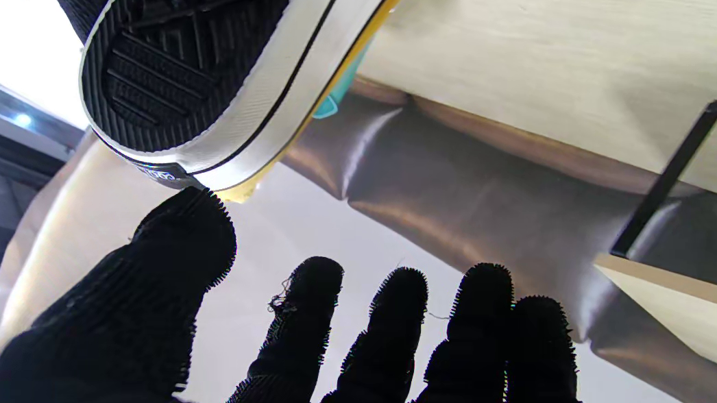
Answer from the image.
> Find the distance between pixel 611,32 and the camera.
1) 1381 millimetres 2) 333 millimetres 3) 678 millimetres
2) 333 millimetres
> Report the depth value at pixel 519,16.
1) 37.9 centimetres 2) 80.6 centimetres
1) 37.9 centimetres
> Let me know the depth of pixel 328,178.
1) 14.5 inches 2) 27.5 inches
2) 27.5 inches
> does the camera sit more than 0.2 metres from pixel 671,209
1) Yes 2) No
1) Yes
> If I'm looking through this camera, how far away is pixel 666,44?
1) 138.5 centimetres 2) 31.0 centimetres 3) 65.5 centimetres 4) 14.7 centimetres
2) 31.0 centimetres
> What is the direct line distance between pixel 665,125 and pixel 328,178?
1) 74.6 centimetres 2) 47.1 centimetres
2) 47.1 centimetres
